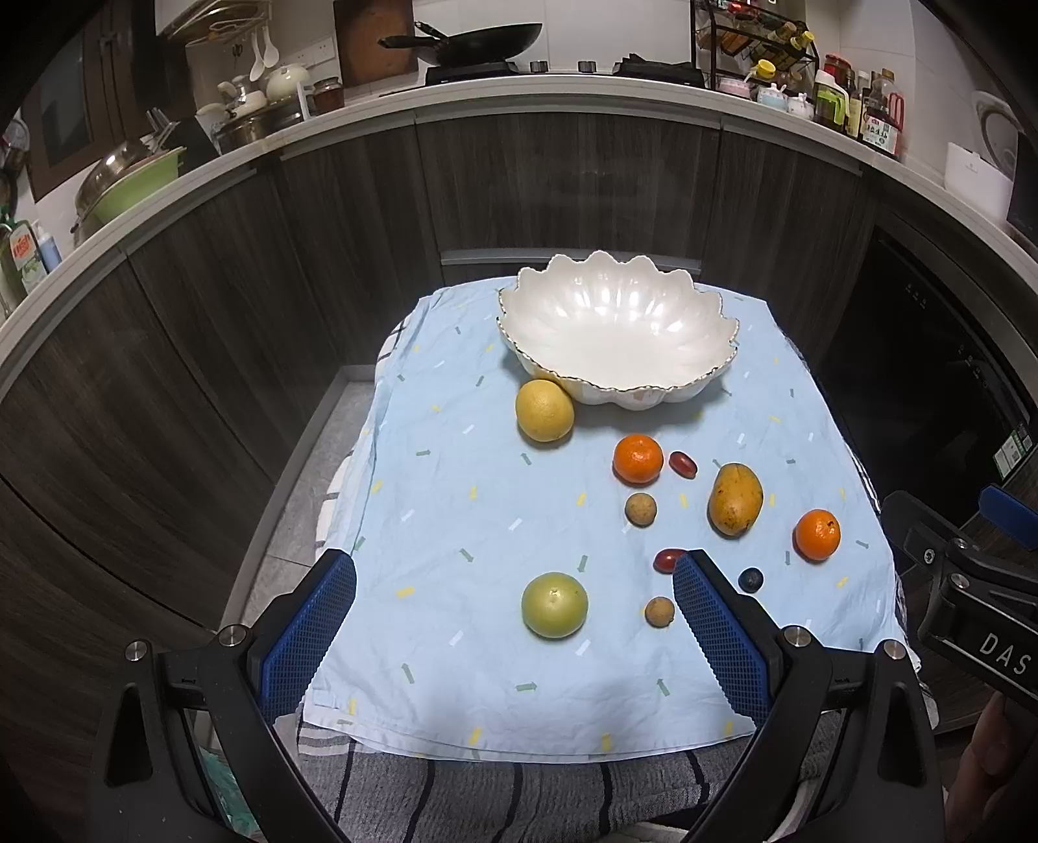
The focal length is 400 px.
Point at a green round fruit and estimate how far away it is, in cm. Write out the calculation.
Pixel: (553, 598)
Endpoints: (521, 605), (588, 605)
Size in the image = 588 − 521 = 67 px
Real size ≈ 4.6 cm
Depth = focal length × real size / size in the image = 400 × 4.6 / 67 = 27.5 cm
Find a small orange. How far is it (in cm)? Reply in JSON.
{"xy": [816, 534], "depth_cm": 26.9}
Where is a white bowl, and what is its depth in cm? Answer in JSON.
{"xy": [628, 334], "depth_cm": 49.4}
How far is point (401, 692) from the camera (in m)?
0.25
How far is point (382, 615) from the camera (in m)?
0.28
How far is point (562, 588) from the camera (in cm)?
25.9
